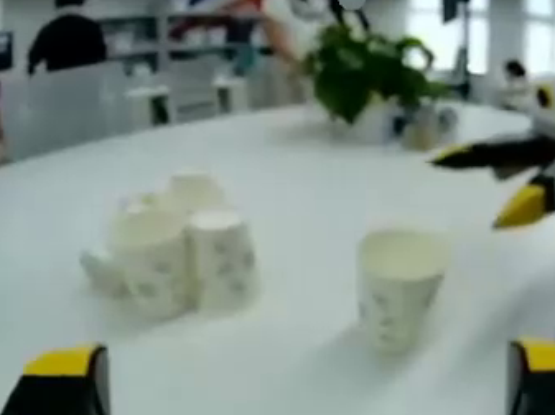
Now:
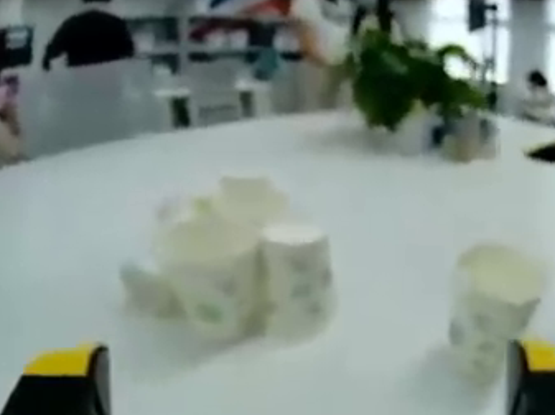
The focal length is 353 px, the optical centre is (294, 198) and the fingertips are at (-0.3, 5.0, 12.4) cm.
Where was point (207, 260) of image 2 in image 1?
[145, 245]
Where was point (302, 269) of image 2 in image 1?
[223, 250]
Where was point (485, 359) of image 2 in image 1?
[390, 334]
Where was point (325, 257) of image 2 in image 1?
[246, 240]
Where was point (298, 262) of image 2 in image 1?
[219, 245]
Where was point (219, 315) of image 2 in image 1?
[155, 292]
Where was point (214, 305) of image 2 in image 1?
[151, 284]
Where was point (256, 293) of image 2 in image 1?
[188, 274]
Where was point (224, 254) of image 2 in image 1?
[159, 239]
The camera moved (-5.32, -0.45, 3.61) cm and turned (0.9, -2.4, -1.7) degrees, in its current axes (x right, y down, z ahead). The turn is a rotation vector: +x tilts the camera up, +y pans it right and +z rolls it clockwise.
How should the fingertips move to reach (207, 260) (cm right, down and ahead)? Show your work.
Same point in image 1: (145, 245)
Lens distortion: too large to triangulate
Depth: about 22.8 cm
Right of the camera: about -5.8 cm
Down from the camera: about 4.1 cm
Offset = (right, down, depth) - fingertips = (-5.8, 4.1, 22.8) - (-0.3, 5.0, 12.4) = (-5.5, -0.9, 10.4) cm
Would closing now pinch that exact spot? no
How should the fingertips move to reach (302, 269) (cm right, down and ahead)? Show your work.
Same point in image 1: (223, 250)
Lens distortion: small
With the camera's turn undone = (223, 250) rotated by (-0.9, 2.4, 1.7) degrees = (237, 253)
Parallax in x = 237 - 302 = -65 px
Pixels from centre = 237 - 294 = -57 px
Depth = (focal length * move right - pixels from centre * move ahead) / parallax = (353 * (-5.32) - (-57) * 3.61) / (-65) = (-1877.96 - (-205.77)) / (-65) = -1672.19 / (-65) = 25.7 cm
Right of the camera = (x - centre x) * depth / focal length = (302 - 294) * 25.7 / 353 = 0.6 cm
Down from the camera = (y - centre y) * depth / focal length = (269 - 198) * 25.7 / 353 = 5.2 cm
Offset = (right, down, depth) - fingertips = (0.6, 5.2, 25.7) - (-0.3, 5.0, 12.4) = (0.9, 0.2, 13.3) cm
Would closing now pinch that exact spot? no
